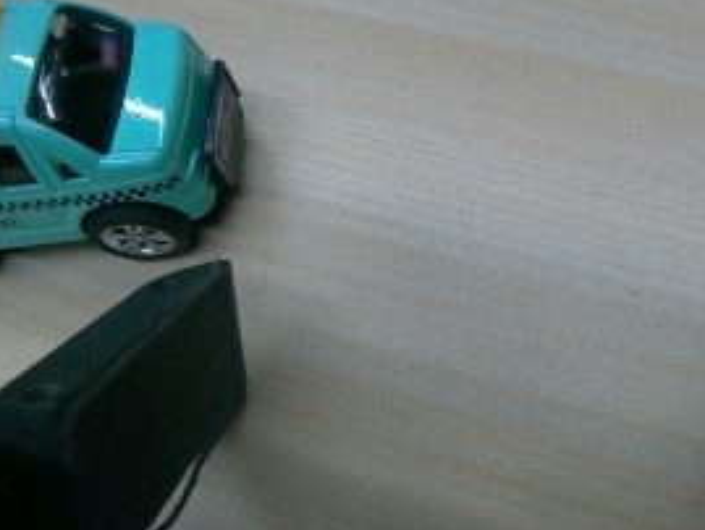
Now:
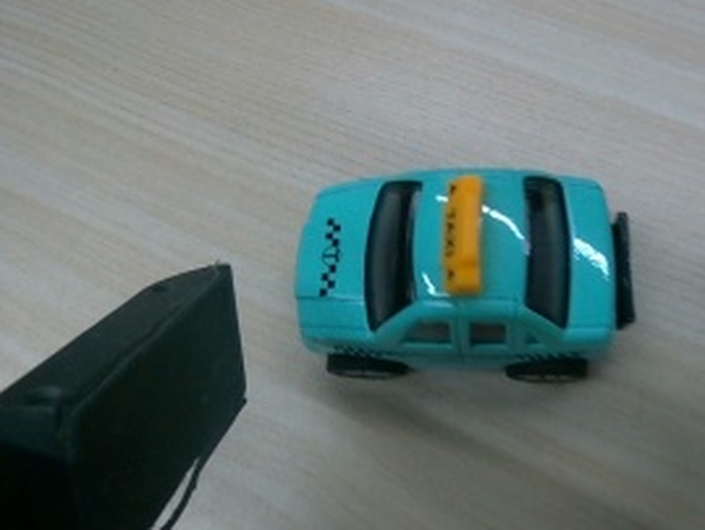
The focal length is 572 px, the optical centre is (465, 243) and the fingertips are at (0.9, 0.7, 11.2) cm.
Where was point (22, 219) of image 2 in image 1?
out of view
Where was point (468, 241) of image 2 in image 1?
out of view
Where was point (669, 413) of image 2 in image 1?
[297, 275]
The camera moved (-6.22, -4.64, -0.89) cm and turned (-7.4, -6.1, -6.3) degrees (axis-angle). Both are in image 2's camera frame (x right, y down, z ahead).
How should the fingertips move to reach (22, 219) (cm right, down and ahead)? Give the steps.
In image 1: out of view, so can't triangulate
Depth ≈ 14.3 cm
Right of the camera = (x - centre x) · depth / focal length = (22 - 465) · 14.3 / 572 = -11.1 cm
Down from the camera = (y - centre y) · depth / focal length = (219 - 243) · 14.3 / 572 = -0.6 cm
From the fingertips = (right, down, depth) - fingertips = (-11.1, -0.6, 14.3) - (0.9, 0.7, 11.2) = (-12.0, -1.3, 3.1) cm
Between the fingers? no
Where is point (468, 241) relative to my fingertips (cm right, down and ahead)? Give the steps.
In image 1: out of view, so can't triangulate
Depth ≈ 9.3 cm
Right of the camera = (x - centre x) · depth / focal length = (468 - 465) · 9.3 / 572 = 0.0 cm
Down from the camera = (y - centre y) · depth / focal length = (241 - 243) · 9.3 / 572 = 0.0 cm
From the fingertips = (right, down, depth) - fingertips = (0.0, 0.0, 9.3) - (0.9, 0.7, 11.2) = (-0.9, -0.7, -1.9) cm
Between the fingers? maybe
